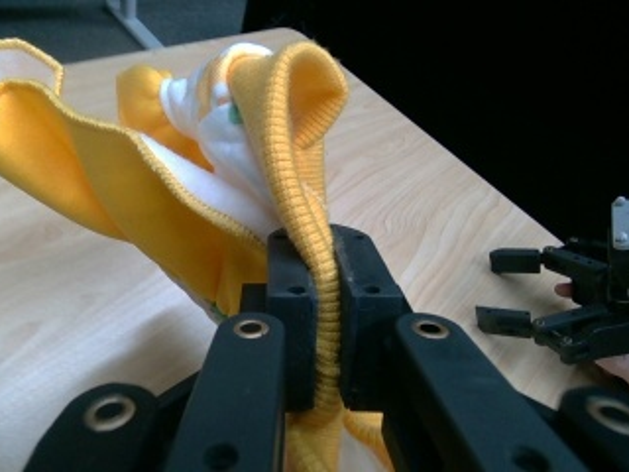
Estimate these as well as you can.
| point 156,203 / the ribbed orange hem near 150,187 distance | 0.7 cm |
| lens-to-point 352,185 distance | 42.2 cm |
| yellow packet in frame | N |
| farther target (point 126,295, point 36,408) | point 126,295 |
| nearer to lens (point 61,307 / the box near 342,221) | not visible |
